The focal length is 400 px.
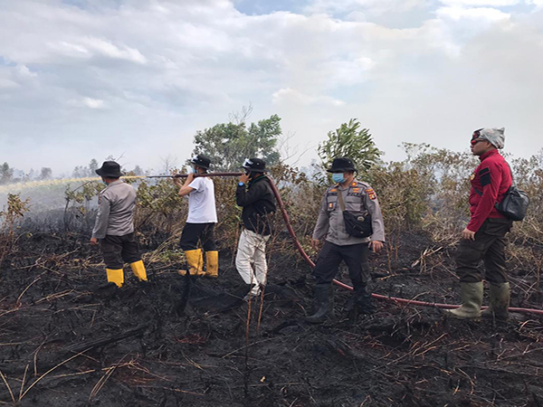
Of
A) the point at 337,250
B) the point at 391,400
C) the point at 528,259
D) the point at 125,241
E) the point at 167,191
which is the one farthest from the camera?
the point at 167,191

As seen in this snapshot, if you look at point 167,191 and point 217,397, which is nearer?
point 217,397

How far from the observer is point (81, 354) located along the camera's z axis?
3.37m

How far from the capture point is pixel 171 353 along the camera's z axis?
3.52 meters

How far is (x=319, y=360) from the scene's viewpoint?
337 cm

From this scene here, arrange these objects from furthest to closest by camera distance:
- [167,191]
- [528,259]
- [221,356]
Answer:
[167,191] → [528,259] → [221,356]

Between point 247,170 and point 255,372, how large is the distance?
2517mm

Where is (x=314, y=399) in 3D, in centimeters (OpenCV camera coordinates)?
(30, 137, 277)

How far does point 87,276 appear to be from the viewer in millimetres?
5911

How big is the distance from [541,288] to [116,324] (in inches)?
225

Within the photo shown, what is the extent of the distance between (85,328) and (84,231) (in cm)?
507

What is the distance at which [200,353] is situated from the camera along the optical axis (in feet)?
11.8

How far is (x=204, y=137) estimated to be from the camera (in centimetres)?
2032

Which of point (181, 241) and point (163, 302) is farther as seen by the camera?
point (181, 241)

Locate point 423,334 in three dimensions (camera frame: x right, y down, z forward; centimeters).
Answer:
(150, 129, 388)

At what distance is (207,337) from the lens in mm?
3907

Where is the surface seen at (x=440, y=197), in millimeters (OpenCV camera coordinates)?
(4498, -157, 10496)

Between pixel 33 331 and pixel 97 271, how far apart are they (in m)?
2.25

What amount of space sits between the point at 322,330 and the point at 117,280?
2.69 m

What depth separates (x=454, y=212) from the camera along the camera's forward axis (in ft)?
31.7

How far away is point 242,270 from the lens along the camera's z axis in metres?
5.07

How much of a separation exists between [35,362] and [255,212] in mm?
2744

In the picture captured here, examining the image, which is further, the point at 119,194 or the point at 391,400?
the point at 119,194
